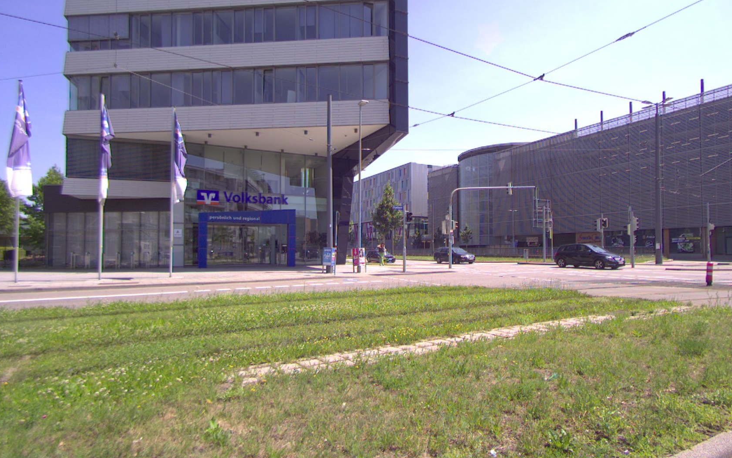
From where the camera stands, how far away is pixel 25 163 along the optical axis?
15869 mm

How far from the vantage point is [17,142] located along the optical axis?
15.6 meters

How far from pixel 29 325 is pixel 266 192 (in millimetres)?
25377

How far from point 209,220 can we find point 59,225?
423 inches

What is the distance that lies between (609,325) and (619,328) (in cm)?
35

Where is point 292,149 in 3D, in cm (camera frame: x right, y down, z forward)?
(-551, -579, 3277)

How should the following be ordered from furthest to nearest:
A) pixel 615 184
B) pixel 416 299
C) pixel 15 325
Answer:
pixel 615 184
pixel 416 299
pixel 15 325

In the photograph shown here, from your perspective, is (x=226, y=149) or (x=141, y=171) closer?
(x=141, y=171)

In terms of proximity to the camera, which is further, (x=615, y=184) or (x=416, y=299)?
(x=615, y=184)

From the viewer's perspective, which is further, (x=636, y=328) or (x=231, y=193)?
(x=231, y=193)

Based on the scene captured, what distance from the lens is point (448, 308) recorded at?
30.1 ft

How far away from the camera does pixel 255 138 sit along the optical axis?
29653 millimetres

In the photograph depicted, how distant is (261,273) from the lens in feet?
62.3

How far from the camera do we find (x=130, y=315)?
8760 mm

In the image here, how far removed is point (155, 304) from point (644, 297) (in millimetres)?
11610

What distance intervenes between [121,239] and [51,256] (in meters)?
5.38

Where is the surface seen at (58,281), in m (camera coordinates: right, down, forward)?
(-10.79, 1.77, 15.51)

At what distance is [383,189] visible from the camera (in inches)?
1452

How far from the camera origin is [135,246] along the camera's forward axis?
3017 centimetres

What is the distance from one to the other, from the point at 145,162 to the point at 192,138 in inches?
137

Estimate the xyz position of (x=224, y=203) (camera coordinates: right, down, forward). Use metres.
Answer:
(-11.36, -1.96, 35.18)

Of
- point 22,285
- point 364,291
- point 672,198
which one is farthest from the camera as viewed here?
point 672,198

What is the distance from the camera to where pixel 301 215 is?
38.8m
